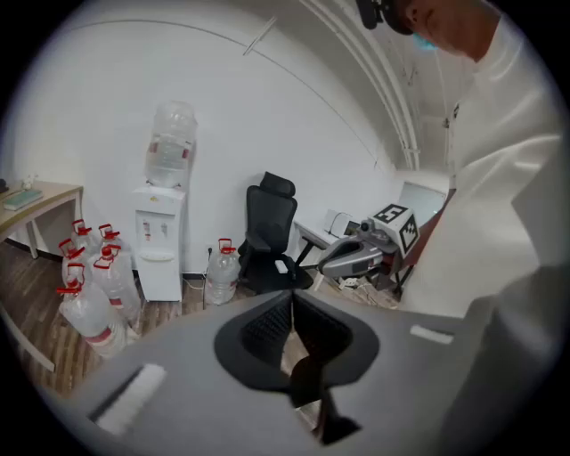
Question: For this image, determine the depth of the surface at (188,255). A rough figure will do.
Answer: I'd say 101 centimeters.

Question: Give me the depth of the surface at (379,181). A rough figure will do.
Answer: About 229 centimeters.

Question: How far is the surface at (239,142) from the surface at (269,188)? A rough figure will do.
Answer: roughly 45 centimeters

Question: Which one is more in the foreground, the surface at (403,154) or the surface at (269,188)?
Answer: the surface at (269,188)

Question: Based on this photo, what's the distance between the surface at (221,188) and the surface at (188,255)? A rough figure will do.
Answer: ~65 centimeters

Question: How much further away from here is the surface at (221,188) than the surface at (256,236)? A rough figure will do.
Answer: 18 centimeters more distance.

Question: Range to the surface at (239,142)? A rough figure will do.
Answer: I'd say 92 centimeters.

